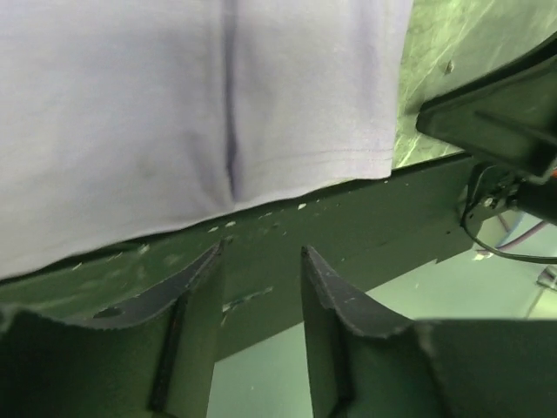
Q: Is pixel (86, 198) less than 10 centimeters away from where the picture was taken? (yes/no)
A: No.
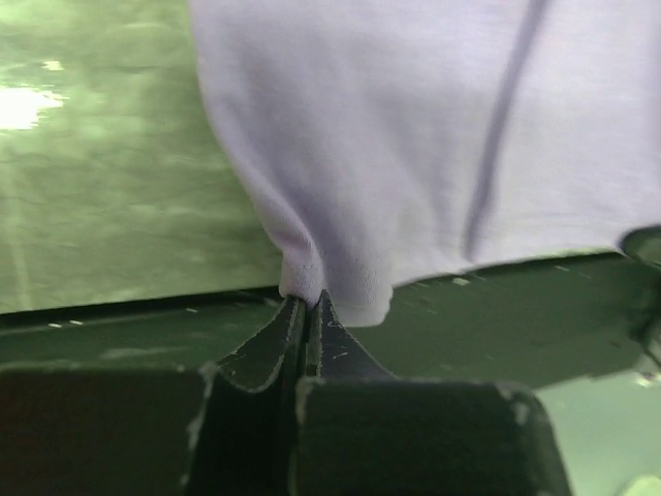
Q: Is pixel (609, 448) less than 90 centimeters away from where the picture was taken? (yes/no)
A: Yes.
